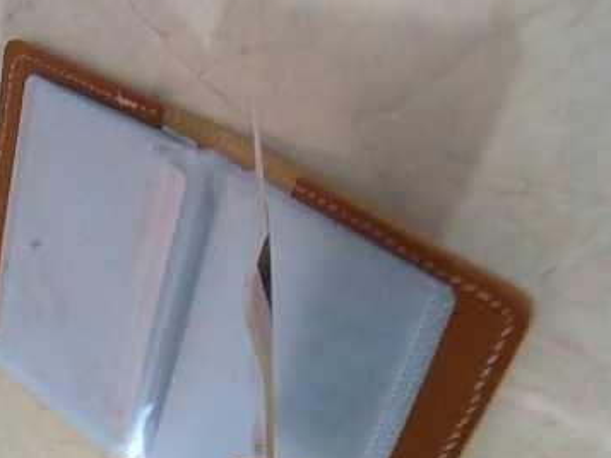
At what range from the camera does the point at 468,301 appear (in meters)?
0.133

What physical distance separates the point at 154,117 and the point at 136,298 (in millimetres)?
47

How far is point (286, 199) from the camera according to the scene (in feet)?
0.488

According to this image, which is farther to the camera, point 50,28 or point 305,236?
point 50,28

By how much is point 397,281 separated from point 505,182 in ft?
0.095

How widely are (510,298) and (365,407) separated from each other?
0.039 meters

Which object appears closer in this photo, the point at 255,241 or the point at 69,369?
the point at 255,241

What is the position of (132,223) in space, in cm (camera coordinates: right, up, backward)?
(-4.4, 0.2, -16.8)

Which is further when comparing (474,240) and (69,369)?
(69,369)

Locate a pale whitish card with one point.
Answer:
(264, 289)

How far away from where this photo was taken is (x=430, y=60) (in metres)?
0.139

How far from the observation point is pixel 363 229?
0.141 m

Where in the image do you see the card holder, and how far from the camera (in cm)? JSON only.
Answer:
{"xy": [473, 349], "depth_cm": 13.5}

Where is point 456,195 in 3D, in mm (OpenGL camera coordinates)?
(31, 7, -142)

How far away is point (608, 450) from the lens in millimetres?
138

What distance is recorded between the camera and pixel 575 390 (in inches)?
5.46

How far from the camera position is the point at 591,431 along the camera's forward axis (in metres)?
0.139

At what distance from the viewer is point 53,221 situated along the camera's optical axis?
18.3 centimetres

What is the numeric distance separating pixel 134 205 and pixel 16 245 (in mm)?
52
